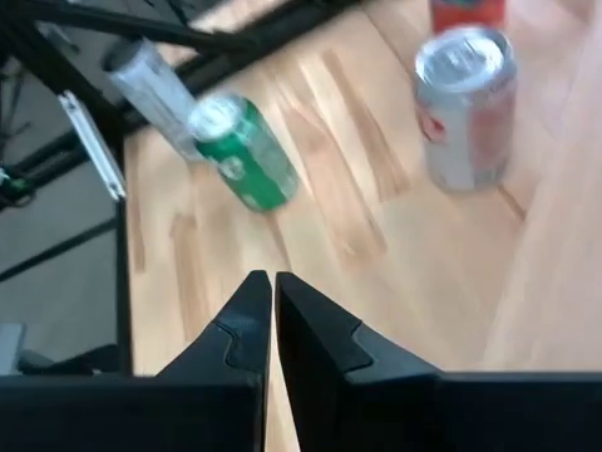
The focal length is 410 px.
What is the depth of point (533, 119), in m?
0.344
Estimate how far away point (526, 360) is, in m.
0.154
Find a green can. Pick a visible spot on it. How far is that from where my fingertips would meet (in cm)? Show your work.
Where the fingertips would meet: at (280, 291), depth: about 10.9 cm
Green can: at (231, 131), depth: about 33.3 cm
Ahead = object depth - fingertip depth = 33.3 - 10.9 = 22.4 cm
Right of the fingertips: about -1.8 cm
Down from the fingertips: about -9.2 cm
Straight-line distance = sqrt(ahead^2 + right^2 + down^2) = sqrt(22.4^2 + (-1.8)^2 + (-9.2)^2) = 24.3 cm
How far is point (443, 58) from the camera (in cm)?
26.7
